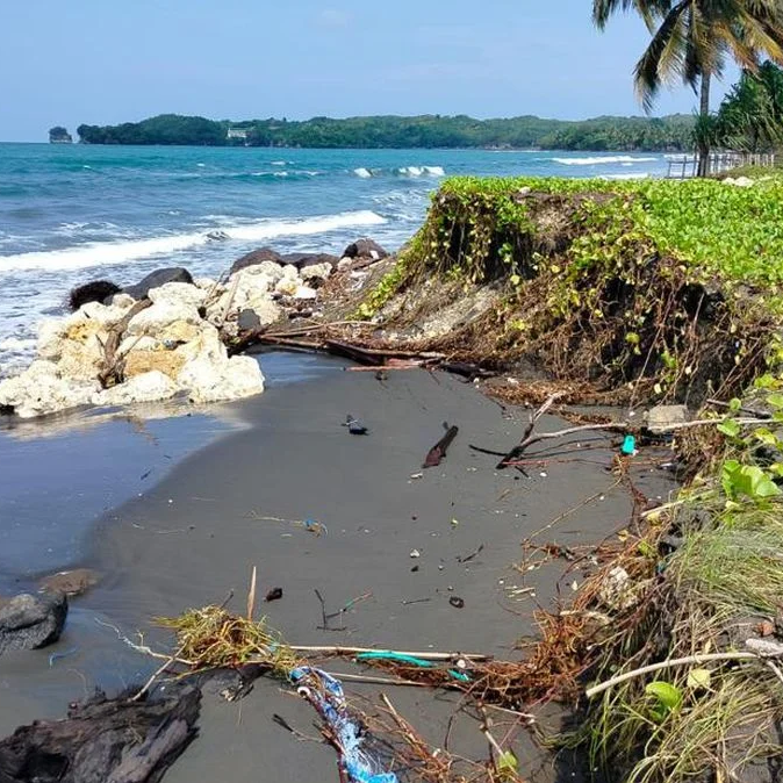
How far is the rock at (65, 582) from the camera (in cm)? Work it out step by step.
Opposite edges: (40, 588), (98, 579)
True size ≈ 31.9 cm
Size in the image = √((98 - 40)² + (588 - 579)²) = 59 px
Focal length ≈ 950 px
Depth = focal length · true size / size in the image = 950 · 31.9 / 59 = 513.6 cm
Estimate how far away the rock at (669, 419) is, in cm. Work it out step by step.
Opposite edges: (645, 424), (687, 409)
True size ≈ 32.1 cm
Size in the image = √((687 - 645)² + (424 - 409)²) = 45 px
Depth = focal length · true size / size in the image = 950 · 32.1 / 45 = 677.7 cm
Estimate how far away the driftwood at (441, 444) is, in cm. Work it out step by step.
Opposite edges: (454, 424), (427, 468)
True size ≈ 36.6 cm
Size in the image = √((454 - 427)² + (468 - 424)²) = 52 px
Depth = focal length · true size / size in the image = 950 · 36.6 / 52 = 668.7 cm
